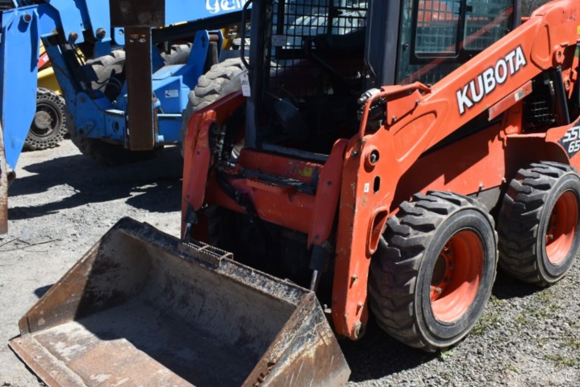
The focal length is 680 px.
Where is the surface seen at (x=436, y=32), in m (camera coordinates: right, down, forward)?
(0.89, -0.98, 4.06)

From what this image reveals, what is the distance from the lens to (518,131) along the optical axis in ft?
16.1

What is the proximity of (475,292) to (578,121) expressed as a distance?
1.98 m

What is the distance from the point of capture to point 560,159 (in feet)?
16.6

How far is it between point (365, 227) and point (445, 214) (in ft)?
1.67

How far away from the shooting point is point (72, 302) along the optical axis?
4320mm

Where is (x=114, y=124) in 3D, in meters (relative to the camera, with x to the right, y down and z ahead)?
(-1.92, -0.76, 7.58)

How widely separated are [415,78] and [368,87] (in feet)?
1.12

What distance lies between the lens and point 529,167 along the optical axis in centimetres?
476

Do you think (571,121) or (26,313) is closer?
(26,313)

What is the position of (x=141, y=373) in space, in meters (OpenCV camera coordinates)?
(-0.79, 0.96, 3.73)

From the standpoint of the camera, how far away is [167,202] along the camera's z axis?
289 inches

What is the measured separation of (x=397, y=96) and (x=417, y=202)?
0.62 meters

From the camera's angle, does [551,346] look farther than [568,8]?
No

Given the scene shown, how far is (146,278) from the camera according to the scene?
181 inches

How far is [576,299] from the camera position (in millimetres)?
4671

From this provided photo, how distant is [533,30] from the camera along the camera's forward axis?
4.47 metres

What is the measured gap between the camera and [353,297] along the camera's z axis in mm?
3506

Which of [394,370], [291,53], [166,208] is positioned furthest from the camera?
[166,208]

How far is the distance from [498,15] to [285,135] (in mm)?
1664

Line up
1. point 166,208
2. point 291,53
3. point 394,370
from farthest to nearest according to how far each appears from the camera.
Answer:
1. point 166,208
2. point 291,53
3. point 394,370

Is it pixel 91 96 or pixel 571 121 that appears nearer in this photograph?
pixel 571 121

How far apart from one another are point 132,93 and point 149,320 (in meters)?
2.95
